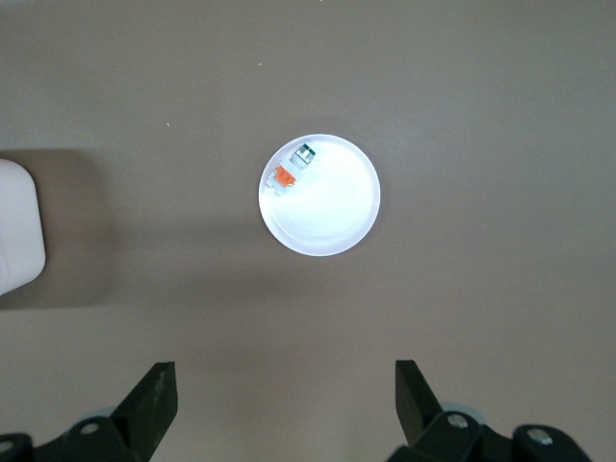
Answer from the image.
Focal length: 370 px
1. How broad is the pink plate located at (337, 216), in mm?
187 mm
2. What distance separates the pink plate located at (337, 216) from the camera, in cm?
58.5 cm
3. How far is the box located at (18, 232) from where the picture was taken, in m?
0.535 m
